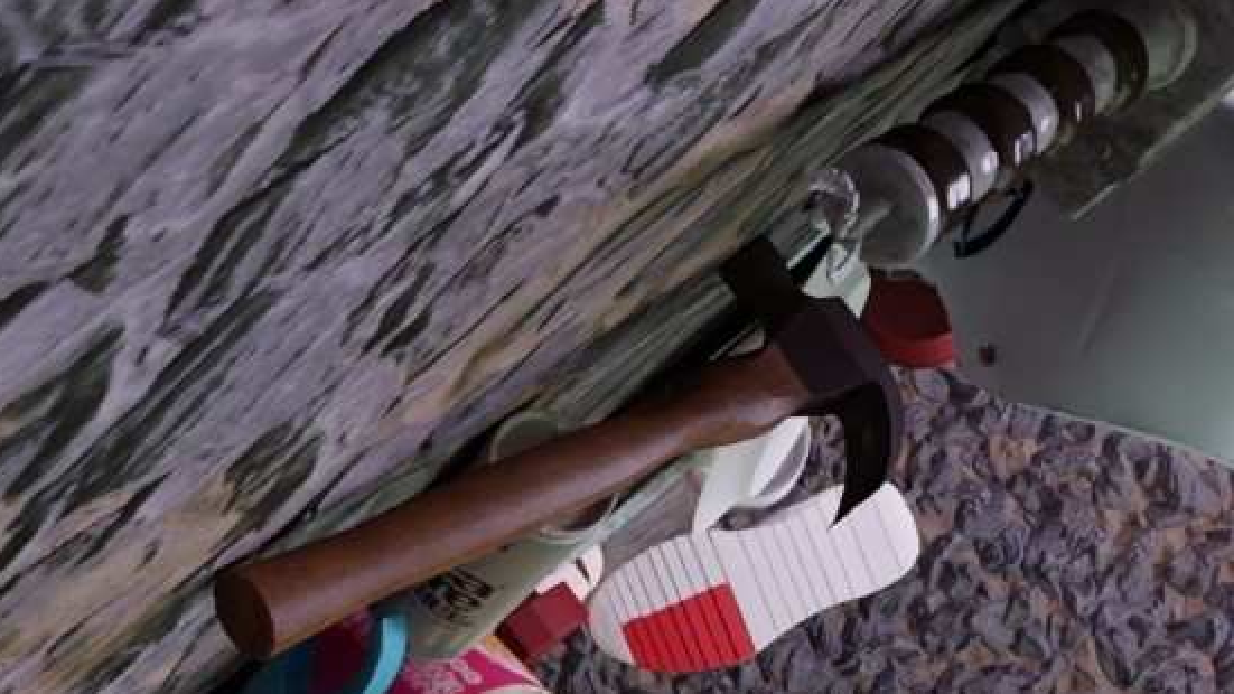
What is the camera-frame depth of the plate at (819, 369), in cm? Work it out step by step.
Edges: (755, 237), (882, 486)
True size across the line of sight: about 14.4 cm
Size in the image = sqrt((882 - 755)^2 + (486 - 237)^2) = 280 px
Focal length: about 2060 px
Depth = focal length * true size / size in the image = 2060 * 14.4 / 280 = 105.9 cm
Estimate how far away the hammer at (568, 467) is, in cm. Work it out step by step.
Edges: (264, 659), (829, 302)
True size across the line of sight: about 23.7 cm
Size in the image = sqrt((829 - 264)^2 + (659 - 302)^2) = 668 px
Depth = focal length * true size / size in the image = 2060 * 23.7 / 668 = 73.1 cm
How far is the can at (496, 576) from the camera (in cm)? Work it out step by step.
Edges: (567, 421), (414, 662)
True size across the line of sight: about 11.2 cm
Size in the image = sqrt((567 - 414)^2 + (662 - 421)^2) = 285 px
Depth = focal length * true size / size in the image = 2060 * 11.2 / 285 = 81.0 cm
